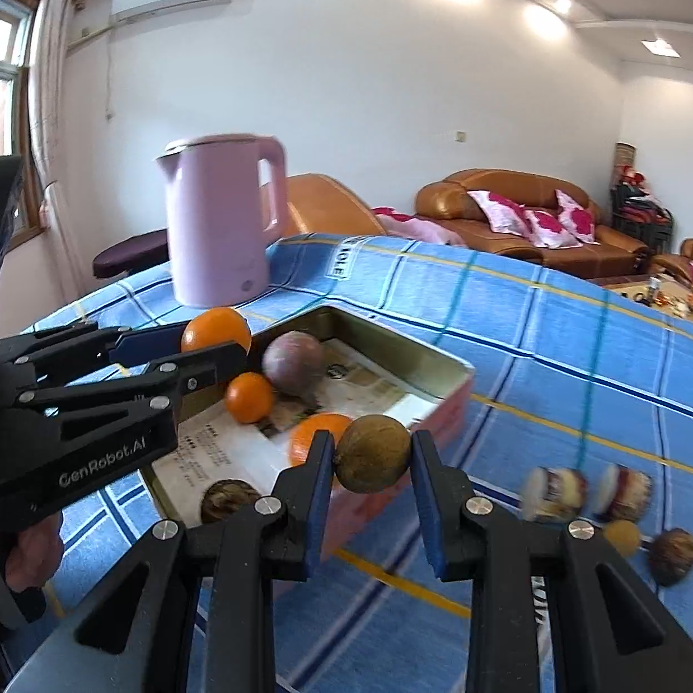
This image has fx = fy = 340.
**Question:** If the arm picks up the brown round fruit at column 371, row 454 and sets it down on the pink kettle, is its sideways motion in the image rightward?
[1] yes [2] no
**Answer:** 2

**Question:** If the brown round fruit at column 371, row 454 shifted slightly left in the frame, would the horizontal distance between the brown round fruit at column 371, row 454 and the pink kettle shrink?
[1] no [2] yes
**Answer:** 2

